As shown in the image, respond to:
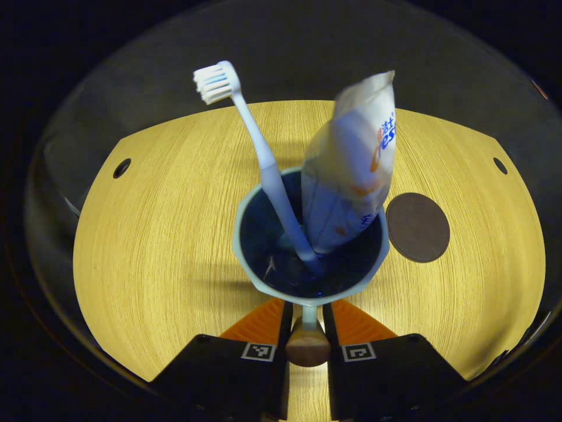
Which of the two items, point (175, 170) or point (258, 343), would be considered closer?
point (258, 343)

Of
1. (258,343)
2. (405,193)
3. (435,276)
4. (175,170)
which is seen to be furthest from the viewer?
(175,170)

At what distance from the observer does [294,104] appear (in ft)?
1.015

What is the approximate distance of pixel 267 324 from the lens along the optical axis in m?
0.089

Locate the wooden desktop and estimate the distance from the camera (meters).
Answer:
(163, 234), 0.219 meters

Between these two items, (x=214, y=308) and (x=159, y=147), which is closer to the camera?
(x=214, y=308)

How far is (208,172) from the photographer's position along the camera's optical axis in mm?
257

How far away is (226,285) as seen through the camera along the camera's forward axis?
18.5 cm

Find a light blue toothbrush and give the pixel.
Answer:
[262,158]

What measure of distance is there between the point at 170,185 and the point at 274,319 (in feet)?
0.855

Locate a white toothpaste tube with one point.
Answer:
[350,170]

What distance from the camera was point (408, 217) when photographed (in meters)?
0.194

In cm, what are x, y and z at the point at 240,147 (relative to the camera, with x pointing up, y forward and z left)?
(11.1, 27.4, 6.6)

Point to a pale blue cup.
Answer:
[272,262]

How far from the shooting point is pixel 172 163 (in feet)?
0.905

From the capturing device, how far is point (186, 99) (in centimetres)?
27.7

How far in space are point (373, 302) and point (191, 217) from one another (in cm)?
24.5

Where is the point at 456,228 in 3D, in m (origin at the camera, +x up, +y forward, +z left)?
(-0.027, 0.179, -0.248)

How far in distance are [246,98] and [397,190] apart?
328 mm

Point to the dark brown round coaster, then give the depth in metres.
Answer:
(418, 227), 0.186 metres

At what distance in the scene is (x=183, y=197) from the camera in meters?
0.242

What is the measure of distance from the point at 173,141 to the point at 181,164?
0.296ft
